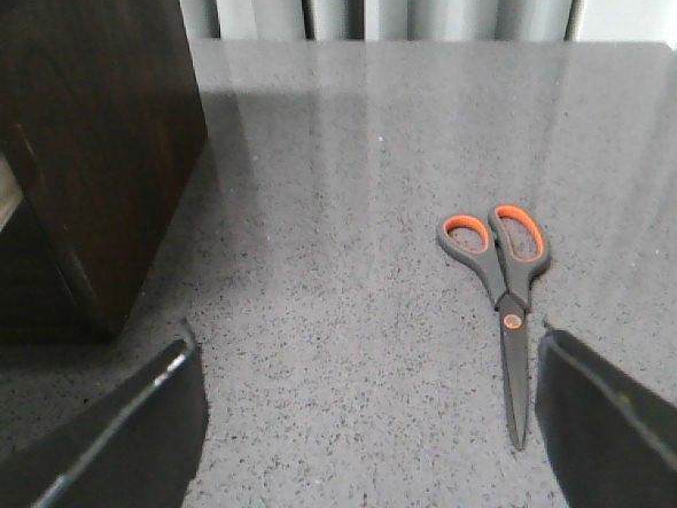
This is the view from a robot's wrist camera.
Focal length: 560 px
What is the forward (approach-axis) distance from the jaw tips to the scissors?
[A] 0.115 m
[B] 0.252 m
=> [B] 0.252 m
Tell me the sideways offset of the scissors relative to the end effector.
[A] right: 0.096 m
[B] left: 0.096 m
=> [A] right: 0.096 m
